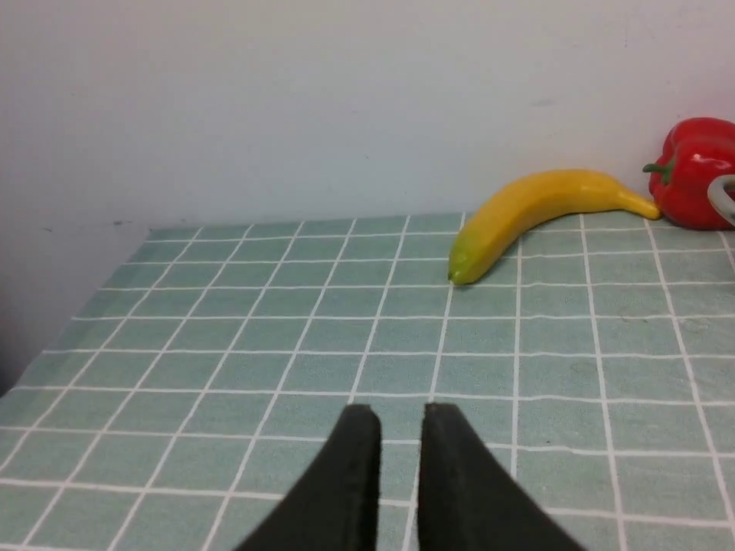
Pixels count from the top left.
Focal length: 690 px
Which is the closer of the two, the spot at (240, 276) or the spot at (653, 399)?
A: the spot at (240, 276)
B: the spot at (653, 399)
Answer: B
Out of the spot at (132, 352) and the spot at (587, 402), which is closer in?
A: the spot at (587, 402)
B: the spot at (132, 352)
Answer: A
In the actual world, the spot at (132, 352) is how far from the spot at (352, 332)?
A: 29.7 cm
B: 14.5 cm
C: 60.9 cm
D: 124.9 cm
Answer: B
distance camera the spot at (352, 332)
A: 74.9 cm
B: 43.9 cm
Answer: B
